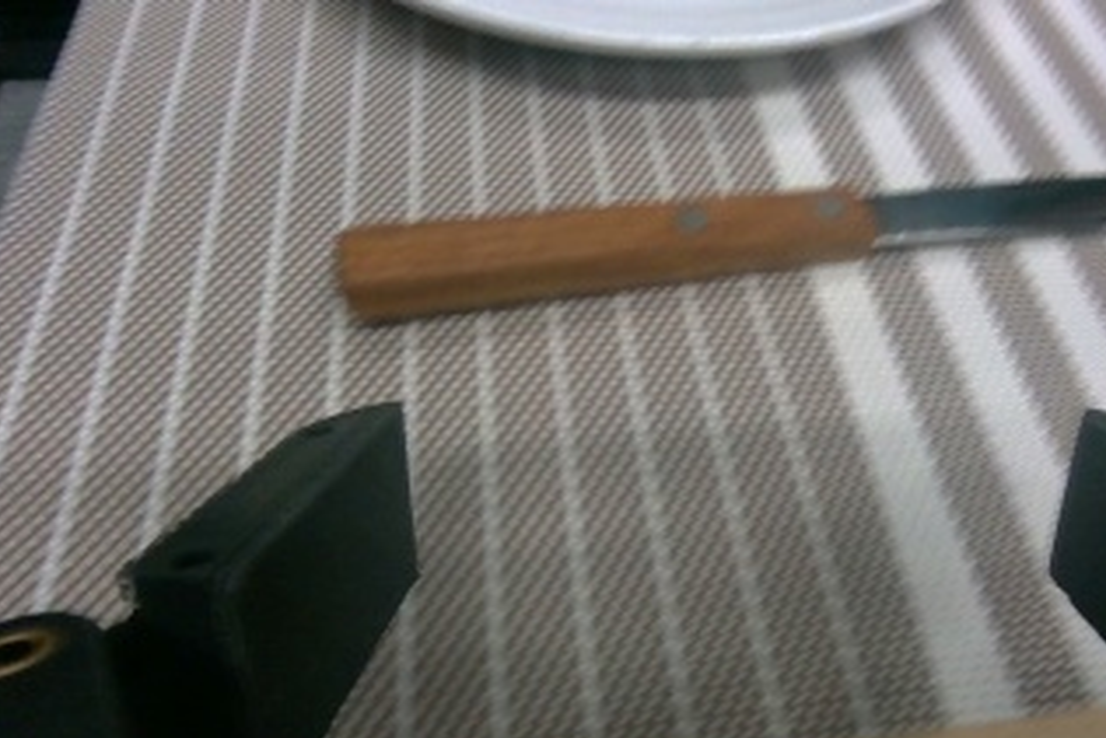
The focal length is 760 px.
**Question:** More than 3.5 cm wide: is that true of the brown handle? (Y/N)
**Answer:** N.

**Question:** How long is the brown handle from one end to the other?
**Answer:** 9.9 cm.

